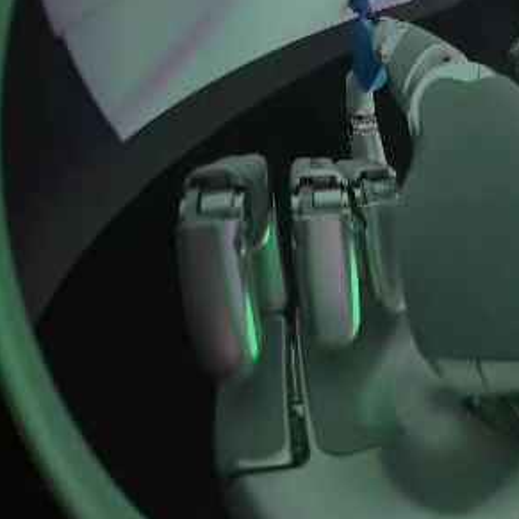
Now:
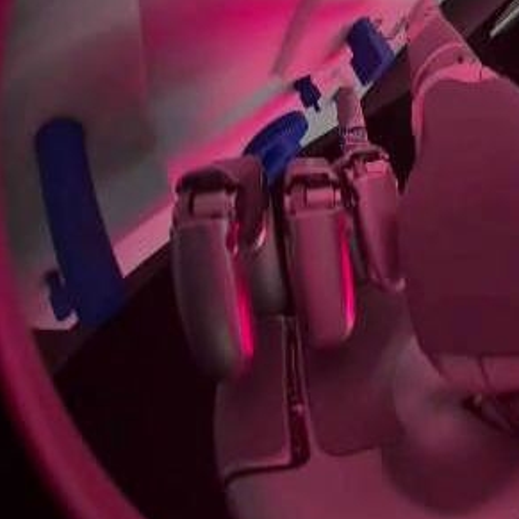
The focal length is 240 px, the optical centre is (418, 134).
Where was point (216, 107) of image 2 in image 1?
out of view
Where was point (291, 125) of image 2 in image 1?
out of view
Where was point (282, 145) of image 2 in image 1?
out of view
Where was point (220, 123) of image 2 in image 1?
out of view
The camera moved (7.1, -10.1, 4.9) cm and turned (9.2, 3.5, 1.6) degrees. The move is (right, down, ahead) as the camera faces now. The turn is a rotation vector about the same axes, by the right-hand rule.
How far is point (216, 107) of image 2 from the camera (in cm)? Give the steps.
Match in image 1: out of view, so can't triangulate
Depth by eye: about 9.1 cm
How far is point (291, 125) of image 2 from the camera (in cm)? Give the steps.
Match in image 1: out of view, so can't triangulate
Depth by eye: about 17.2 cm
